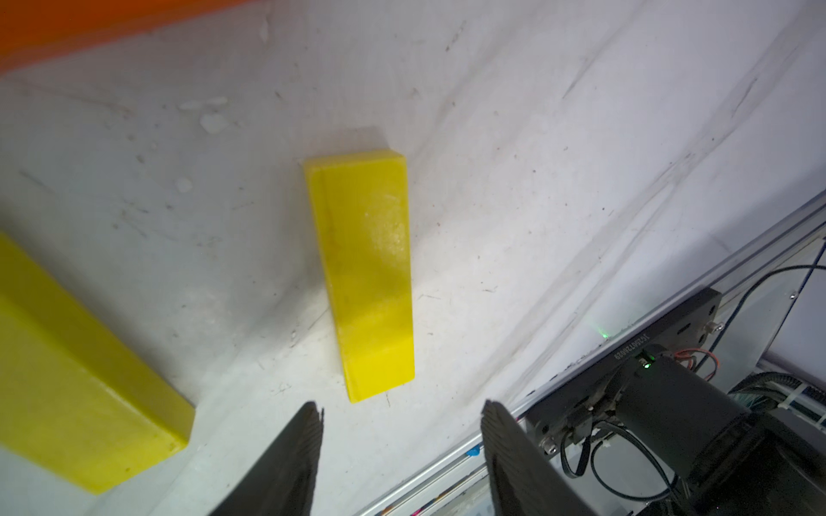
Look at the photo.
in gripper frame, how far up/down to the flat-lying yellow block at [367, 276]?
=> Up 3.8 centimetres.
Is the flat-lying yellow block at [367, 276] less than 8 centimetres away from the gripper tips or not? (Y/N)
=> Y.
